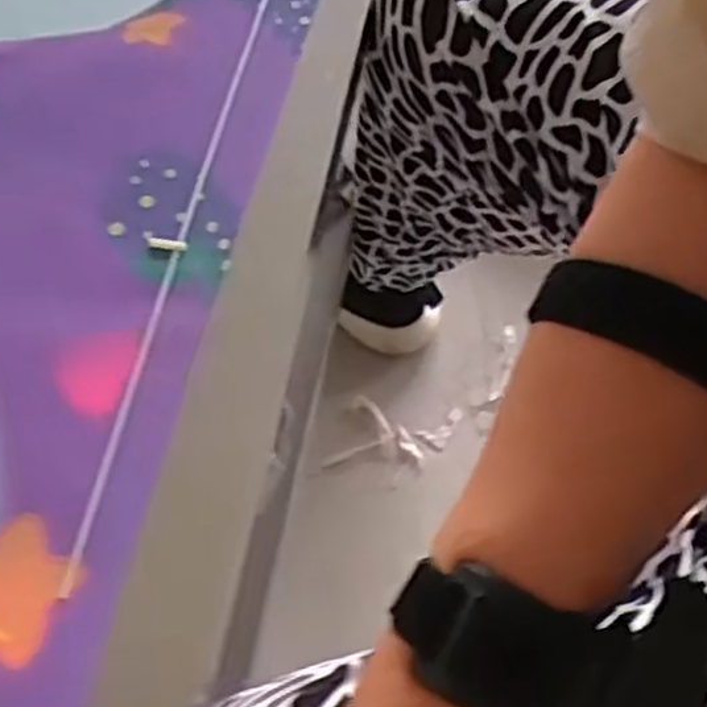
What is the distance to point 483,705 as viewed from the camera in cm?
25.5

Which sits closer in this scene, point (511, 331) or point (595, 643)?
point (595, 643)

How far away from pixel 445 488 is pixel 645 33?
66.9 centimetres

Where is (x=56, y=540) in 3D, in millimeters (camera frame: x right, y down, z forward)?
(-125, 79, 410)

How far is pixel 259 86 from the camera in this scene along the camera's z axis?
1.727 ft

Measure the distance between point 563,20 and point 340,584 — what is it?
521 mm

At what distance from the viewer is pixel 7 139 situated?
0.516 m

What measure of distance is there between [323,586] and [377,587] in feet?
0.153

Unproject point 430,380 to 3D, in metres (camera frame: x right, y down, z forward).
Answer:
(0.078, 0.026, 0.931)

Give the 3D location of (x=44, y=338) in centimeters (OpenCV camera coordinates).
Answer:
(-14.7, -0.8, 46.0)

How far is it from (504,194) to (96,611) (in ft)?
1.026

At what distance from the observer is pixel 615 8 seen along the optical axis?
47.0 cm

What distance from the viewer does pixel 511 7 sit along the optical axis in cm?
49.0

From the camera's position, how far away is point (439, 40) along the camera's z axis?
50.9cm

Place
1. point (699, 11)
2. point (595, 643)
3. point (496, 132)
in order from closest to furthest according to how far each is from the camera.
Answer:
point (699, 11), point (595, 643), point (496, 132)

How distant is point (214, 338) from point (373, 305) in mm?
440

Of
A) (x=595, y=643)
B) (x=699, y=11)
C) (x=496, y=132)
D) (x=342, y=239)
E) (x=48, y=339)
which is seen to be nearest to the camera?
(x=699, y=11)

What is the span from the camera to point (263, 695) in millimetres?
366

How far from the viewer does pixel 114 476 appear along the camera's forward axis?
42.2cm

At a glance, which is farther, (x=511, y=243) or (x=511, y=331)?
(x=511, y=331)

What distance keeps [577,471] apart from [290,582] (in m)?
0.606

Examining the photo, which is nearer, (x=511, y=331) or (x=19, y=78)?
(x=19, y=78)

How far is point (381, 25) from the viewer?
1.792 ft
